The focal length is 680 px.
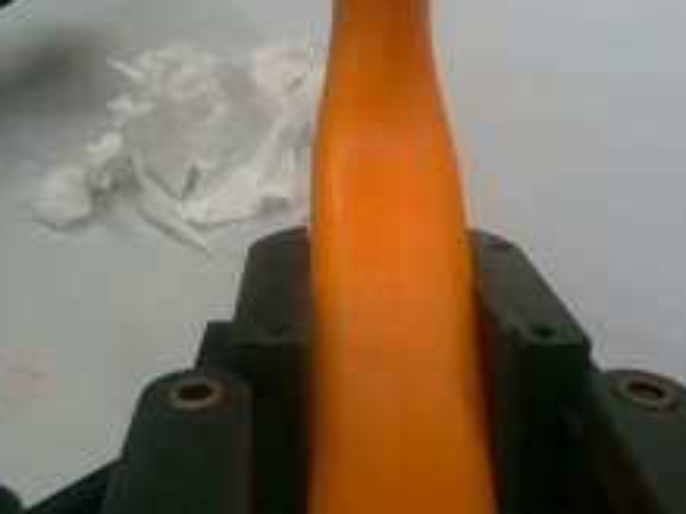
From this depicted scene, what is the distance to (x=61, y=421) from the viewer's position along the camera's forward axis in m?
0.246

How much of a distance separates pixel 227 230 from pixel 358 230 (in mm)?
216

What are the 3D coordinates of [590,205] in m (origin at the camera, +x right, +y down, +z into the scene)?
(0.096, -0.020, 0.267)

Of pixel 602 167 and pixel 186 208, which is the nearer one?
pixel 602 167

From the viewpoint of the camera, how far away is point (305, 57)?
1.277 ft

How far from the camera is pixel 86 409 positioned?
0.811 ft

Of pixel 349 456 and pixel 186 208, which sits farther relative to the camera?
pixel 186 208

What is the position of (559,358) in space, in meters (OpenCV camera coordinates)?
(0.023, 0.011, 0.074)

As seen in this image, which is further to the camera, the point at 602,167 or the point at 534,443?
the point at 602,167

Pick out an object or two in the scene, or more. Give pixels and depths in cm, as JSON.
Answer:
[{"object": "brush handle", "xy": [393, 261], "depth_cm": 8.8}]

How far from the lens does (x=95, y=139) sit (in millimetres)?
382

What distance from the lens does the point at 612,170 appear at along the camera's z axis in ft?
0.908

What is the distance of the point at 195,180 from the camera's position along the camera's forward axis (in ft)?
1.020

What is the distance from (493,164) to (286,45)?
6.61 inches

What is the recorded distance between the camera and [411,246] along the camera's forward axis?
0.293 ft

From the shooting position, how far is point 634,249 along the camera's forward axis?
0.811 feet

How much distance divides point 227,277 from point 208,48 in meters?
0.210

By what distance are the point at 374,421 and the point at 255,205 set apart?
23.4 cm
